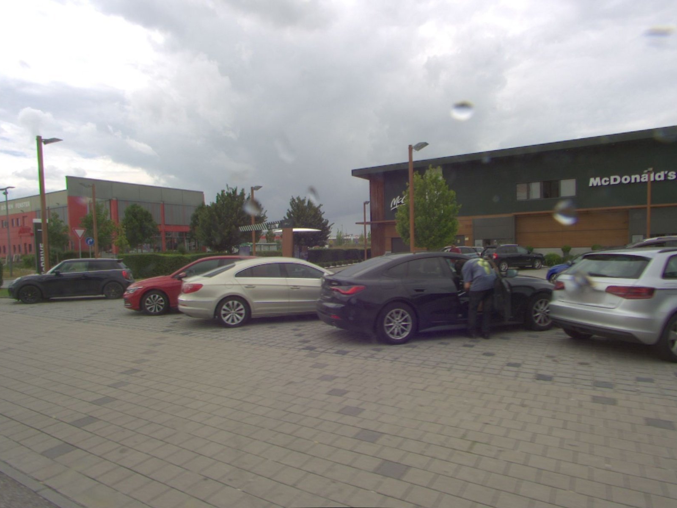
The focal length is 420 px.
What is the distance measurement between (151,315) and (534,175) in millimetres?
34313

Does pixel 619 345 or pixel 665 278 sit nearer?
pixel 665 278

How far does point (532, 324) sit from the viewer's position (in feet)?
24.1

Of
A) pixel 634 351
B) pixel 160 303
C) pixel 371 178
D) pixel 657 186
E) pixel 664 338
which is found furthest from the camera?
pixel 371 178

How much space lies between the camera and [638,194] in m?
32.1

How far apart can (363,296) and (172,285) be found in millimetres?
6229

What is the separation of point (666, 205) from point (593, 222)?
15.8ft

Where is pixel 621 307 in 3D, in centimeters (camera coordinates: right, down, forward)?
(367, 67, 536)

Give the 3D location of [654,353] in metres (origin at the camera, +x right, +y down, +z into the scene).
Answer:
(4.43, 1.34, 5.78)

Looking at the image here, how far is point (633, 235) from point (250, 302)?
33.3 metres

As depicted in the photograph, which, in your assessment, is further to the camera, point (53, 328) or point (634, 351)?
point (53, 328)

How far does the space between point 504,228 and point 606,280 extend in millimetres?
32542

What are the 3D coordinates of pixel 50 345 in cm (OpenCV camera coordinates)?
(-508, 155, 732)

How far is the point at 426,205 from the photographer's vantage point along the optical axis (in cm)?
1867

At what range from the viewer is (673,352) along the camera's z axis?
5.12m

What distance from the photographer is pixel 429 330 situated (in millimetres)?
6788

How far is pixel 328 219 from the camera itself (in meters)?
42.0

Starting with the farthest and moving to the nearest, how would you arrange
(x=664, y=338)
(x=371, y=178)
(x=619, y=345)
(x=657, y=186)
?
(x=371, y=178)
(x=657, y=186)
(x=619, y=345)
(x=664, y=338)

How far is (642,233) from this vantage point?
3108cm

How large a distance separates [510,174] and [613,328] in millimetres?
34477

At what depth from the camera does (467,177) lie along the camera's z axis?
1528 inches

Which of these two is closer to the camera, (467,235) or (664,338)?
(664,338)

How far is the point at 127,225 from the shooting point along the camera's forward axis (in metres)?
57.2
